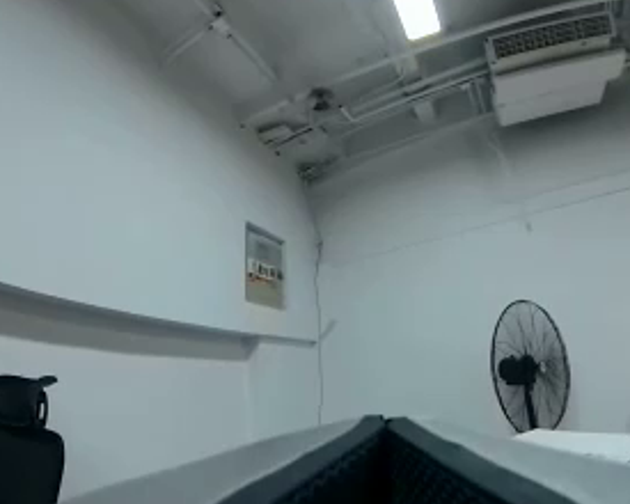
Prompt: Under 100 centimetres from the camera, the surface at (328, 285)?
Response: No

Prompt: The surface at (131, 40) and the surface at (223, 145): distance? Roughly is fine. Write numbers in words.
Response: Ninety centimetres

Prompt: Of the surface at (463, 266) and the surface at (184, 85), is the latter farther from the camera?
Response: No

